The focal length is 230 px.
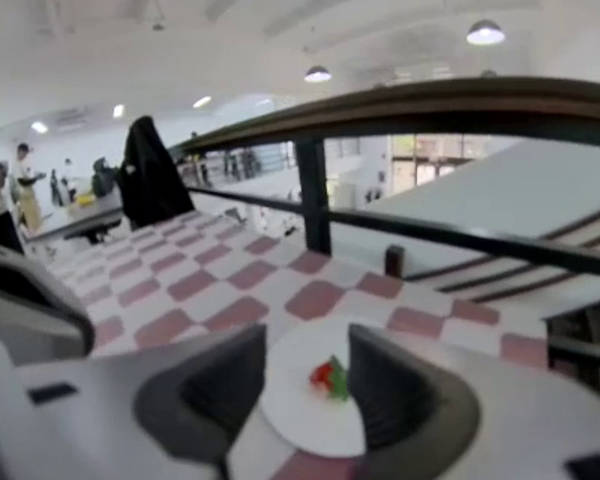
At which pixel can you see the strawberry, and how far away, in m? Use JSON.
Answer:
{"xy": [329, 375], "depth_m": 0.187}

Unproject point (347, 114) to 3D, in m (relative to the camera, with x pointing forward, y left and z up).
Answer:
(0.340, -0.080, 0.209)

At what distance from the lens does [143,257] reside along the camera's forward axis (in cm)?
50.3

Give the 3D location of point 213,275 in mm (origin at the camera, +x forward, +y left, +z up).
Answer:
(403, 159, -67)

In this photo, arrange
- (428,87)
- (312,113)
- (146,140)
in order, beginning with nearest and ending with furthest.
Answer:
(428,87)
(312,113)
(146,140)

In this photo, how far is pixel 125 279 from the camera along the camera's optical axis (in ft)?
1.362

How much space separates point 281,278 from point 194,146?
0.693 metres

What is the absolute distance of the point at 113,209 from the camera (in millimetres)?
1071

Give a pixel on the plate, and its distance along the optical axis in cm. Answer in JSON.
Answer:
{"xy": [320, 426], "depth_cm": 16.1}

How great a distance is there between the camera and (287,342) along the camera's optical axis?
24.3 cm

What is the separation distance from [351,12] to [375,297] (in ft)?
17.424

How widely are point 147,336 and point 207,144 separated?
0.648 metres

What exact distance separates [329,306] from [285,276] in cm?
10.2

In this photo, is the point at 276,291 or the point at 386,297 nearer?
the point at 386,297

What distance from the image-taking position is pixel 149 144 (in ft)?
2.419

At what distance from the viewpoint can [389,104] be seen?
0.940 feet

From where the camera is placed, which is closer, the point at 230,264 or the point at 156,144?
the point at 230,264

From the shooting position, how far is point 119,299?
354 millimetres

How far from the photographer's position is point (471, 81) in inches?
7.96
